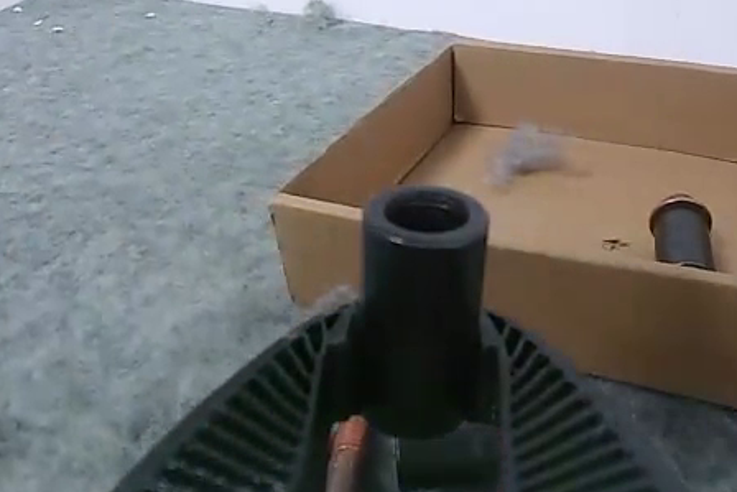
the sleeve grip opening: 1.9 cm
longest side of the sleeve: 3.8 cm
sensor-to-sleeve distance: 10.2 cm
